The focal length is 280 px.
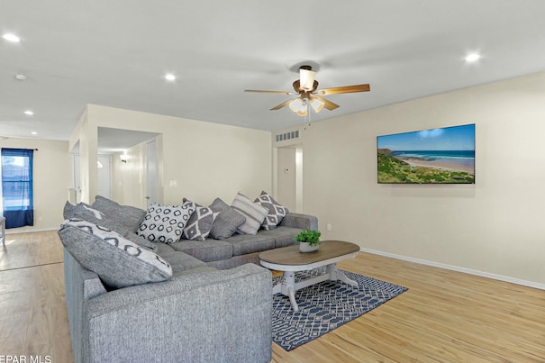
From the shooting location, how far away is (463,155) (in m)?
3.58

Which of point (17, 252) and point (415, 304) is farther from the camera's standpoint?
point (17, 252)

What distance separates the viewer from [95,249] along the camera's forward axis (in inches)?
53.4

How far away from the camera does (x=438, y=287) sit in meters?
3.10

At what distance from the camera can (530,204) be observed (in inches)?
124

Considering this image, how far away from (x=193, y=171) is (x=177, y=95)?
175 centimetres

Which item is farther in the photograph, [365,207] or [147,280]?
[365,207]

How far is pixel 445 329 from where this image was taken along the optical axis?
2.23 metres

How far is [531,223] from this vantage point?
10.3ft

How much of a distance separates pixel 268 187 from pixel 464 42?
458 centimetres

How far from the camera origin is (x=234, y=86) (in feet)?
11.7

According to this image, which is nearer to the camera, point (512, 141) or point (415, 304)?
point (415, 304)

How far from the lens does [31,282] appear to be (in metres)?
3.45

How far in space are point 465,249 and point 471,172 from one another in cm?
100

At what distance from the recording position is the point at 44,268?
403 centimetres

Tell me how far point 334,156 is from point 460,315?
128 inches

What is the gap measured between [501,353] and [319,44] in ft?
8.95

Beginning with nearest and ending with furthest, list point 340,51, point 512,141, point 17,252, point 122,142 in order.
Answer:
point 340,51 < point 512,141 < point 17,252 < point 122,142

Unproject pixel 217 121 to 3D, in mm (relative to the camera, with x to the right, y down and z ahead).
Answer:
(-1057, -1163, 5469)

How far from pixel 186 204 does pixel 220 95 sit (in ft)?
5.13

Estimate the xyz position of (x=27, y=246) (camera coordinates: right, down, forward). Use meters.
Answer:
(-4.81, 1.28, 5.60)

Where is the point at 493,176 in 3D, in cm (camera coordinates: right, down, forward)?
(269, -5, 340)

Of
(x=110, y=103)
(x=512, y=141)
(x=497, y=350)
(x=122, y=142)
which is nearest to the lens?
(x=497, y=350)
